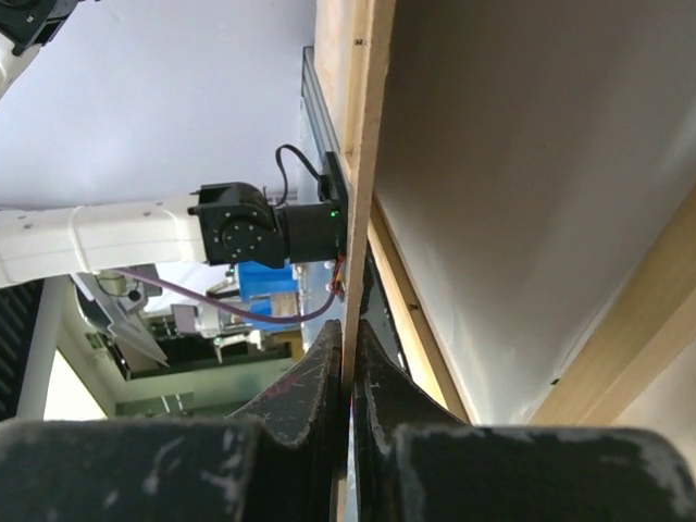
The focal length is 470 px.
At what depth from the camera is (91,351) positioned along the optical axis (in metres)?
4.57

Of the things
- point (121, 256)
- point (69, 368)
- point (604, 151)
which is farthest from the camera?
point (69, 368)

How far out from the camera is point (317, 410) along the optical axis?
0.262 ft

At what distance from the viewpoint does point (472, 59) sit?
0.734 ft

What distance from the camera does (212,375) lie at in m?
4.67

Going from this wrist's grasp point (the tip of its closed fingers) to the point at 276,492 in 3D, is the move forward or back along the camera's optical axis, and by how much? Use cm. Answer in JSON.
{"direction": "back", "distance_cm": 10.7}

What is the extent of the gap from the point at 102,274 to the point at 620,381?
2.798 feet

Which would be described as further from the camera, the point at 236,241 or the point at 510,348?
the point at 236,241

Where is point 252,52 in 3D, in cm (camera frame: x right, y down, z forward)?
(-13.2, -29.0, 65.9)

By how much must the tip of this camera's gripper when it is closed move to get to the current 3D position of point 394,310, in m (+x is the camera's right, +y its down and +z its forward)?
(0.036, 0.017, 0.216)

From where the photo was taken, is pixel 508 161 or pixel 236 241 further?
pixel 236 241

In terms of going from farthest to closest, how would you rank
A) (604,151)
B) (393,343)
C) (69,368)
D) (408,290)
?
(69,368) > (393,343) > (408,290) > (604,151)

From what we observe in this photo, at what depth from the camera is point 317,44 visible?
58.2cm

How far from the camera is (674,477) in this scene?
0.03 metres

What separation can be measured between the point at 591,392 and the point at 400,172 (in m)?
0.22

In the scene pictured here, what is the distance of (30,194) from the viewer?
764 millimetres

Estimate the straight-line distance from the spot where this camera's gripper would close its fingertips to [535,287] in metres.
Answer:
0.09

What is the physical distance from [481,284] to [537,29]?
0.382 ft

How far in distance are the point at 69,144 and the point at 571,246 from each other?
0.76 metres

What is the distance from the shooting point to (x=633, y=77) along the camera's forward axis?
0.434 feet

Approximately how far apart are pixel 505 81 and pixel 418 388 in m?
0.16

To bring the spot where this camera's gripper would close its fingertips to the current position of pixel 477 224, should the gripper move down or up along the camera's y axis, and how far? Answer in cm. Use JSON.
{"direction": "up", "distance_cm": 4.0}

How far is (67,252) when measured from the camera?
1.426 feet

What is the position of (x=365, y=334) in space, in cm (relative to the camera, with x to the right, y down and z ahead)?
(0.5, 2.0, 12.5)

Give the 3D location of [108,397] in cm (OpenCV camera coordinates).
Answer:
(-237.5, 135.3, 468.8)

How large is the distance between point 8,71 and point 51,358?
13.630 feet

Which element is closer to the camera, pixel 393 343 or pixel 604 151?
pixel 604 151
